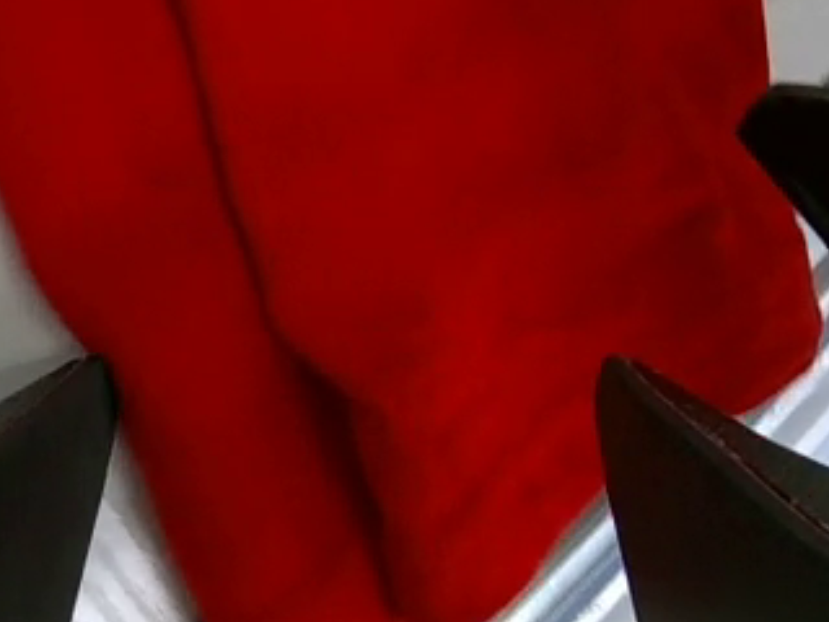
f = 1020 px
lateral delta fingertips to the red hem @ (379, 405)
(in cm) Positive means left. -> -1.0
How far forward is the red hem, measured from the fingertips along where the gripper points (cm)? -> 0.7
